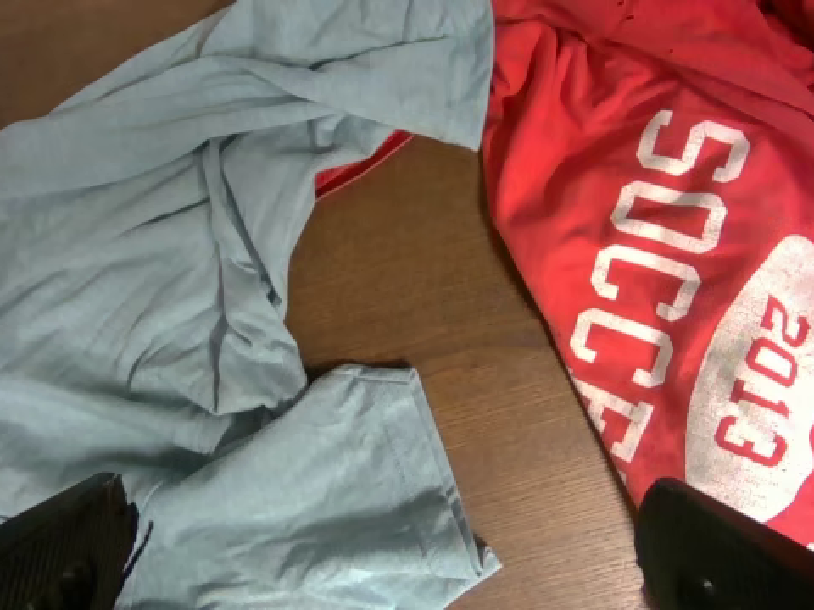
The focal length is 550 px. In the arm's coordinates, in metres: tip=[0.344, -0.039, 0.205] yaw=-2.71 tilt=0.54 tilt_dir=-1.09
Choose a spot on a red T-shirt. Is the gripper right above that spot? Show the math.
Red T-shirt: at (711, 170)
Spot straight below the gripper: (397, 408)
Gap right in the image ~ 0.152 m
Gap up in the image ~ 0.118 m
Image right, in the arm's axes = (cos(yaw), sin(yaw)) = (cos(-2.71), sin(-2.71)) = (-0.908, -0.418)
Image up, in the arm's axes = (-sin(yaw), cos(yaw)) = (0.418, -0.908)
Move = gap right * image right + gap up * image up = 0.152 * (-0.908, -0.418) + 0.118 * (0.418, -0.908) = (-0.089, -0.171) m
Target = tip + move = (0.344, -0.039) + (-0.089, -0.171) = (0.255, -0.210) m
Distance to move = sqrt((-0.089)**2 + (-0.171)**2) = 0.193 m
Lined up (within 0.02 m)? 0.193 >= 0.02, so no
